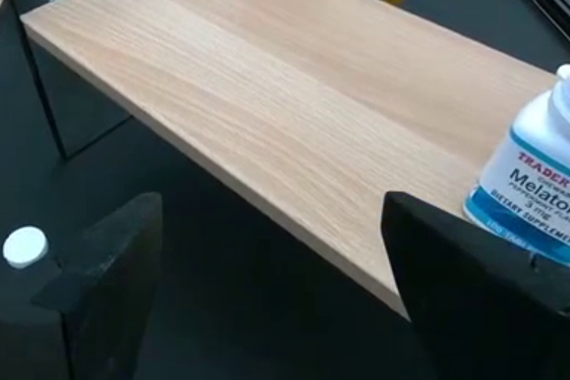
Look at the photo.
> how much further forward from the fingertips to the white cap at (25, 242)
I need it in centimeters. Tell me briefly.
Close to 16.6 cm.
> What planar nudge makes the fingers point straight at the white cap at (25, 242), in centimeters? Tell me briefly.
Go 13.8 cm to the left and 12.0 cm down.
